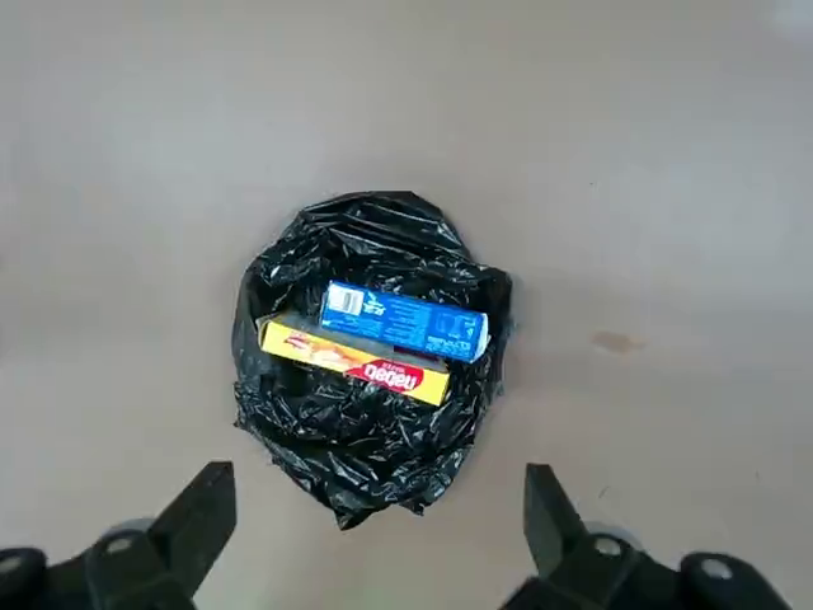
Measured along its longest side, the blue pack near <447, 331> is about 18.5 cm.
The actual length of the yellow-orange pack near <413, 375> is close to 20.9 cm.
